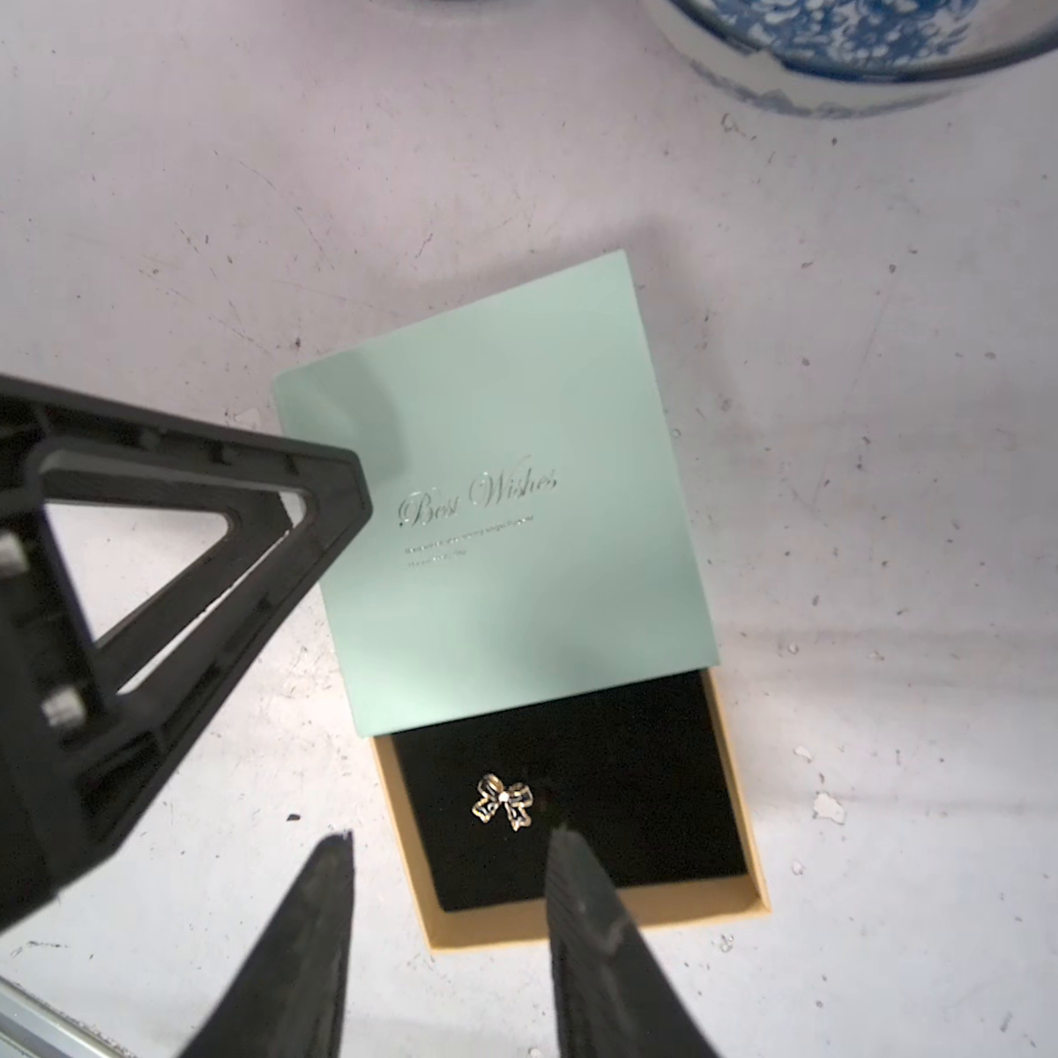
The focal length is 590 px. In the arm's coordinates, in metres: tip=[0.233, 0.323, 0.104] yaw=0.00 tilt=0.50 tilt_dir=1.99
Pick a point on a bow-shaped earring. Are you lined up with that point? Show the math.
Bow-shaped earring: at (513, 795)
Where the gripper would land: (519, 711)
Error right in the picture ≈ -0.002 m
Error up in the picture ≈ -0.024 m
Picture right, in the arm's axes = (cos(yaw), sin(yaw)) = (cos(0.00), sin(0.00)) = (1.000, 0.000)
Picture up, in the arm's axes = (-sin(yaw), cos(yaw)) = (0.000, 1.000)
Move = error right * picture right + error up * picture up = -0.002 * (1.000, 0.000) + (-0.024) * (0.000, 1.000) = (-0.002, -0.024) m
Target = tip + move = (0.233, 0.323) + (-0.002, -0.024) = (0.231, 0.299) m
Distance to move = sqrt((-0.002)^2 + (-0.024)^2) = 0.024 m
Lined up (within 0.02 m)? 0.024 >= 0.02, so no
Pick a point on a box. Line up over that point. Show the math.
Box: at (678, 901)
Where the gripper would land: (519, 711)
Error right in the picture ≈ 0.044 m
Error up in the picture ≈ -0.045 m
Picture right, in the arm's axes = (cos(yaw), sin(yaw)) = (cos(0.00), sin(0.00)) = (1.000, 0.000)
Picture up, in the arm's axes = (-sin(yaw), cos(yaw)) = (0.000, 1.000)
Move = error right * picture right + error up * picture up = 0.044 * (1.000, 0.000) + (-0.045) * (0.000, 1.000) = (0.044, -0.045) m
Target = tip + move = (0.233, 0.323) + (0.044, -0.045) = (0.277, 0.278) m
Distance to move = sqrt(0.044^2 + (-0.045)^2) = 0.063 m
Lined up already (within 0.02 m)? 0.063 >= 0.02, so no
